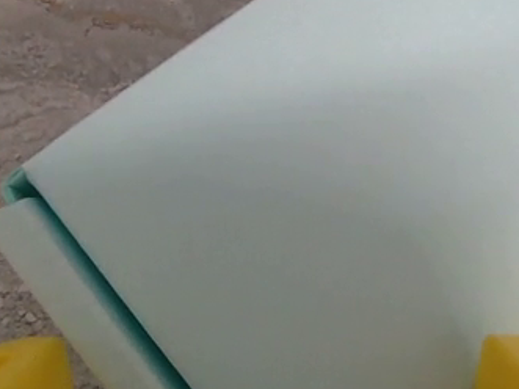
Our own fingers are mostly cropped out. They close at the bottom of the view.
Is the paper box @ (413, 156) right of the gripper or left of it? For alignment with the paper box @ (413, 156), the direction of travel is right.
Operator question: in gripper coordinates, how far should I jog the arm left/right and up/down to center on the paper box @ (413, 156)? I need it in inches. The in-plane displacement from the gripper axis to the paper box @ (413, 156) amounts to 0.9in right and 1.1in up.
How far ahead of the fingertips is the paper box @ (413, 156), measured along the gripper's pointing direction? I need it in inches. The forward distance from the fingertips along the gripper's axis to the paper box @ (413, 156) is 0.7in.
